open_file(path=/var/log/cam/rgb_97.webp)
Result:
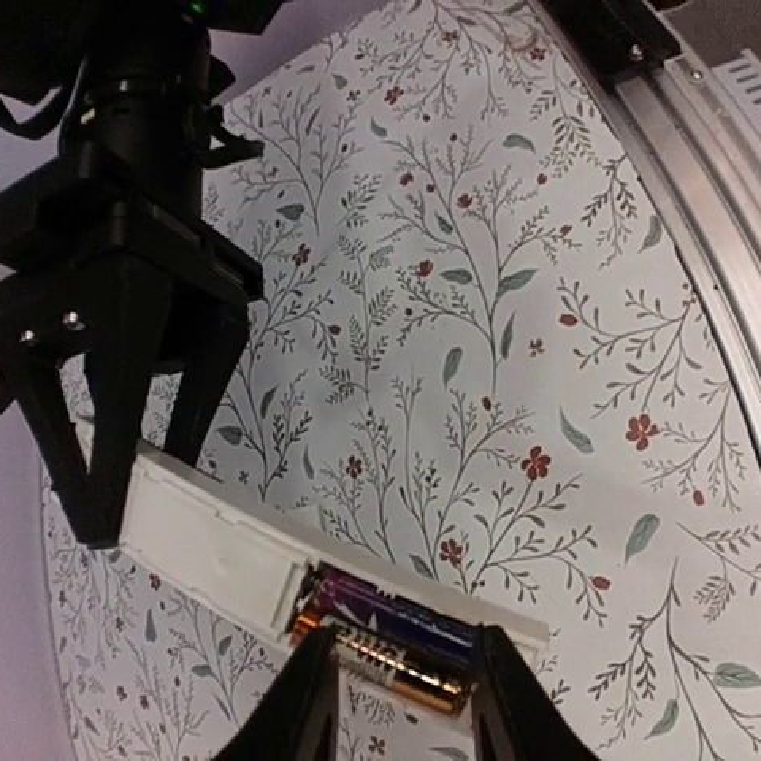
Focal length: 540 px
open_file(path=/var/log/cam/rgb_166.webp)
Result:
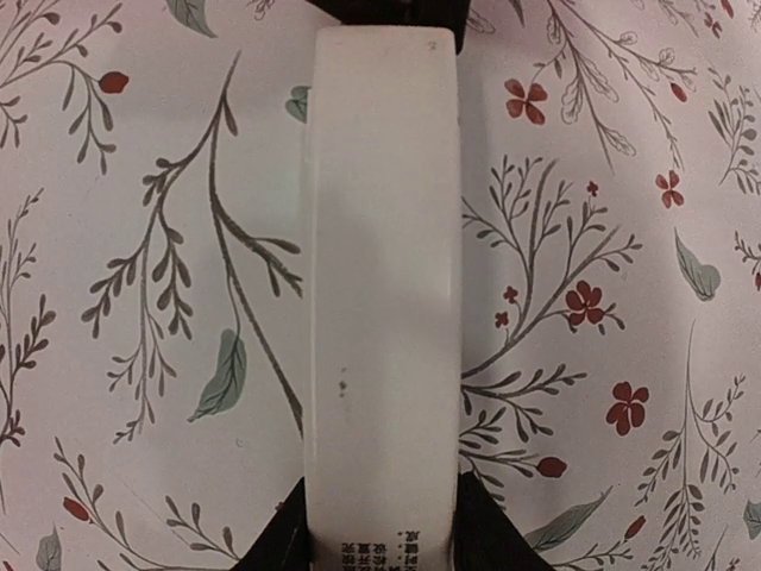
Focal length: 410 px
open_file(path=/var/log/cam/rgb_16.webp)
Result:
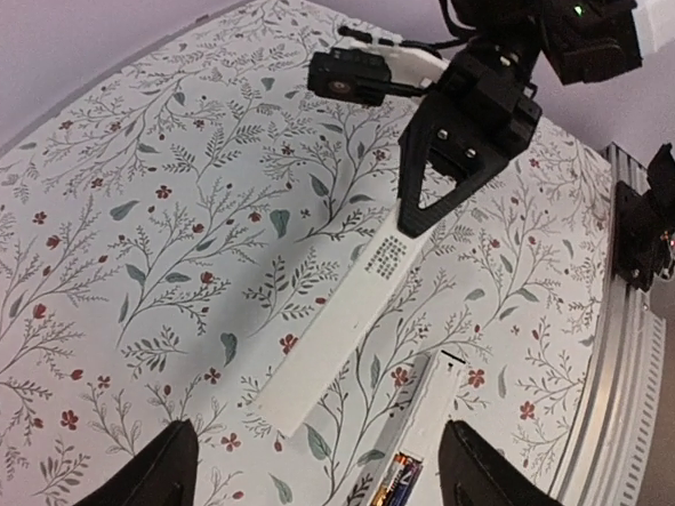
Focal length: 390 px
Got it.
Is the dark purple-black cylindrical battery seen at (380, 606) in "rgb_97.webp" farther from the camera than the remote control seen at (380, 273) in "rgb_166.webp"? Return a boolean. True
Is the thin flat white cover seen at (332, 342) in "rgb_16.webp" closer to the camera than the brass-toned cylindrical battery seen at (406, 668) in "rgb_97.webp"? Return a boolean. False
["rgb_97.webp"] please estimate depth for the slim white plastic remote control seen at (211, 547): About 12.8 cm.
